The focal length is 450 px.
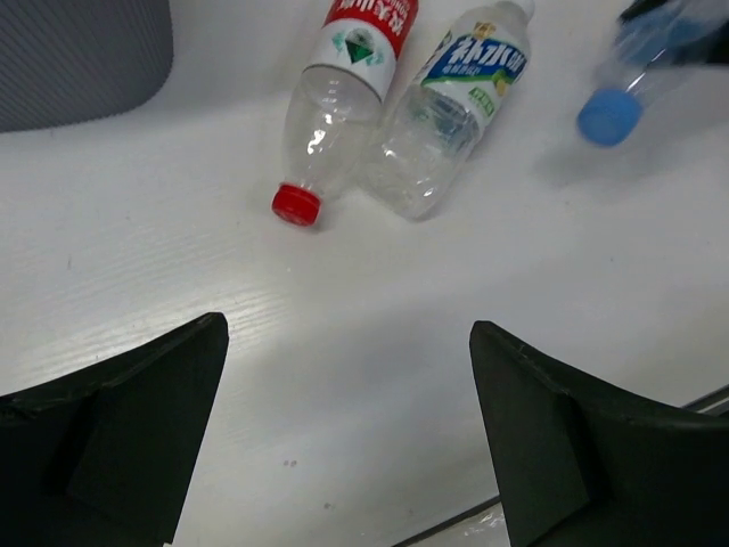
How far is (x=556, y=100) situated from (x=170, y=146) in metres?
0.326

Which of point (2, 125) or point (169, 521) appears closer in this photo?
point (169, 521)

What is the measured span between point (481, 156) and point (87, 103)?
0.297 m

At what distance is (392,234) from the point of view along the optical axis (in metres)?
0.353

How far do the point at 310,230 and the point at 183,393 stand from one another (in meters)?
0.235

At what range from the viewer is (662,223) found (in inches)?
15.51

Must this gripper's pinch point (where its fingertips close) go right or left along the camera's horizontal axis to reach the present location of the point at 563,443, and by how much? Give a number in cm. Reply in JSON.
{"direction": "right", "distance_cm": 4.2}

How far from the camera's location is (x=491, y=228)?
367 millimetres

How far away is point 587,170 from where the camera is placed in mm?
389

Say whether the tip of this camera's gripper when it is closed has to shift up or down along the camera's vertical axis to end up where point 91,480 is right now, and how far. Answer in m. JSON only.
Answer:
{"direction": "down", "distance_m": 0.019}

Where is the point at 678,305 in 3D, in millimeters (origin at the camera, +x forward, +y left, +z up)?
(386, -273, -25)

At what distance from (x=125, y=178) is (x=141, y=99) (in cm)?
6.0

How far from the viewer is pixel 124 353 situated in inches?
4.18

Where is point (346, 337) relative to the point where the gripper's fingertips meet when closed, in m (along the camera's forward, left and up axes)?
(0.186, 0.007, -0.028)

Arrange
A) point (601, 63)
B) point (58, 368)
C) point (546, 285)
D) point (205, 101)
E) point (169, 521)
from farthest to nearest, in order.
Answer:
point (601, 63) → point (546, 285) → point (205, 101) → point (58, 368) → point (169, 521)

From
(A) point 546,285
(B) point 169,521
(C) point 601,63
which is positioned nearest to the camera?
(B) point 169,521

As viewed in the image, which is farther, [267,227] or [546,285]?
[546,285]

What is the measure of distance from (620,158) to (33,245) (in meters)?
0.475

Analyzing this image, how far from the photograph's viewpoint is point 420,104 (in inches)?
12.21

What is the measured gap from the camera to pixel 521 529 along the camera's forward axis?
0.332ft

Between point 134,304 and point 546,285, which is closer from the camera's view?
point 134,304

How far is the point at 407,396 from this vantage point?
33.7 centimetres

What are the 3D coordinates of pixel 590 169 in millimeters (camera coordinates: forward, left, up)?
(390, -198, 95)

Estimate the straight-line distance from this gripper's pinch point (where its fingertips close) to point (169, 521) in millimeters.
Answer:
73

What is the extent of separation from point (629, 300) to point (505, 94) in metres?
0.204

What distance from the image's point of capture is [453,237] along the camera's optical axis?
360 millimetres

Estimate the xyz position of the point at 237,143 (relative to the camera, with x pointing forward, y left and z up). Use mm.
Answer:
(342, 98, 103)
